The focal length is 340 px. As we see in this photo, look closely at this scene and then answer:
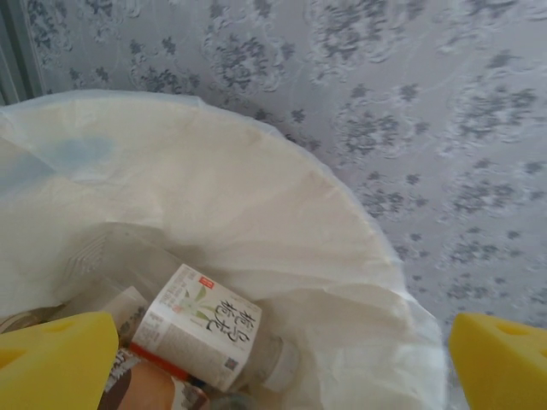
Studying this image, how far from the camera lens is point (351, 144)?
28.6cm

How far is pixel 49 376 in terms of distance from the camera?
6.9 centimetres

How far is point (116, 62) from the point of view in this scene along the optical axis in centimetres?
29.0

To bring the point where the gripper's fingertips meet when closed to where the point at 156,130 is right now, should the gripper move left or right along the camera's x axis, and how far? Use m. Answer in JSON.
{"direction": "left", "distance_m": 0.077}

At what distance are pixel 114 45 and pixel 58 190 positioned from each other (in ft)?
0.470

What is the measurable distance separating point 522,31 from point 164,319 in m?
0.290

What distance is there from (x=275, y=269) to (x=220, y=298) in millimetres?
59

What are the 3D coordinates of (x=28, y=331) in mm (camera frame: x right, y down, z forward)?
(-58, 29, 77)

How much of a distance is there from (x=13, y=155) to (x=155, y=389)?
0.159 m

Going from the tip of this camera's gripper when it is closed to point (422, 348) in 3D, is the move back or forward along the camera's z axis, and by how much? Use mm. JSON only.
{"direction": "forward", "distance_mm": 85}

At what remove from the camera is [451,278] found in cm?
39.4

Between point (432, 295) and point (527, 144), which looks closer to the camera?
point (527, 144)

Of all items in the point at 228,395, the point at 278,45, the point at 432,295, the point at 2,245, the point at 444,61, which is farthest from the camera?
the point at 432,295

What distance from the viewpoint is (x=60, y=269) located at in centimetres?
24.2

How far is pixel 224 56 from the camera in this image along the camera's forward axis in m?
0.255

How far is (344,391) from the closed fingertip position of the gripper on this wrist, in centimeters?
12.6

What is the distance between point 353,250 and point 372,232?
16 mm

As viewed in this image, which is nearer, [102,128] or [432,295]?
[102,128]

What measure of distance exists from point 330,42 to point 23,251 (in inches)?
9.30

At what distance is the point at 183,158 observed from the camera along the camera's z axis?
0.760ft

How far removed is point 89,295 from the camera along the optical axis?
278mm

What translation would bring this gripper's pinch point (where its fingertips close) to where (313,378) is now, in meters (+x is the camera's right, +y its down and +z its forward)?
(0.021, 0.075, 0.119)

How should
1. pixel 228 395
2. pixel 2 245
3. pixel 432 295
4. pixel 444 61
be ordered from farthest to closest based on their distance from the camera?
pixel 432 295
pixel 228 395
pixel 444 61
pixel 2 245

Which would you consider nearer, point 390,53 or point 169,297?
point 390,53

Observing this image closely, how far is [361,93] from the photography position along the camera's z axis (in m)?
0.247

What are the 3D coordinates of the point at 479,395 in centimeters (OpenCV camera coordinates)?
(4.9, 4.7, 8.1)

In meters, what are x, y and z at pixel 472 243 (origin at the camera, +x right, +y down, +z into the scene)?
(0.198, 0.039, 0.339)
